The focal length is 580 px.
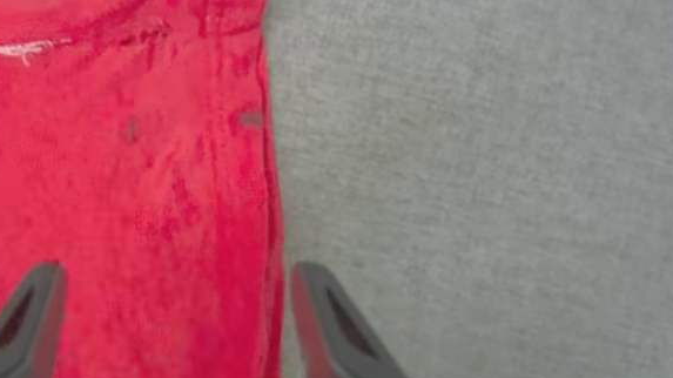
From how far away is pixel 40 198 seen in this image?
0.170m

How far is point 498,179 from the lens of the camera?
20.8 centimetres

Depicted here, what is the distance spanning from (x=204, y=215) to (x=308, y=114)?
0.155 feet

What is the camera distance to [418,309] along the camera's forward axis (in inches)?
7.79

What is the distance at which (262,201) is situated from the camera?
0.607ft

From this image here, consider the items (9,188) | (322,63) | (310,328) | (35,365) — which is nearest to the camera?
(35,365)

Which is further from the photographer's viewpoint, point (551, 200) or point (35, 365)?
point (551, 200)

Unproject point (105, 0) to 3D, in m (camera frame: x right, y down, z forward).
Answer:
(-0.072, -0.061, 0.174)

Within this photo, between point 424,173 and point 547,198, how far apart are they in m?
0.041

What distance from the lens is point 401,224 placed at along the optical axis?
0.651 feet

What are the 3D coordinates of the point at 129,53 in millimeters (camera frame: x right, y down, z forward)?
(-66, -45, 180)

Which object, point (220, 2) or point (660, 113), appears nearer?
point (220, 2)

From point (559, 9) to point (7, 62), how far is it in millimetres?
183

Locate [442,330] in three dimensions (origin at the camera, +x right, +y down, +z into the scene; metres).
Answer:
(0.033, 0.046, 0.199)

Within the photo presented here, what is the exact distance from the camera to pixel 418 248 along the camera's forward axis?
0.199 m

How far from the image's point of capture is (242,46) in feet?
0.622

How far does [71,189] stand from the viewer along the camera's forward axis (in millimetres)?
173

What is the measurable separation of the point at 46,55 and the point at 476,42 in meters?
0.141

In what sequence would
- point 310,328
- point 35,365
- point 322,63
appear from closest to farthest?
point 35,365
point 310,328
point 322,63

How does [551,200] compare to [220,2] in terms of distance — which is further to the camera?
[551,200]

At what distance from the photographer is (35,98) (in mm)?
173

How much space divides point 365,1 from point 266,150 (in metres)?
0.059

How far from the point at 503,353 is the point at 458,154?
0.067 metres
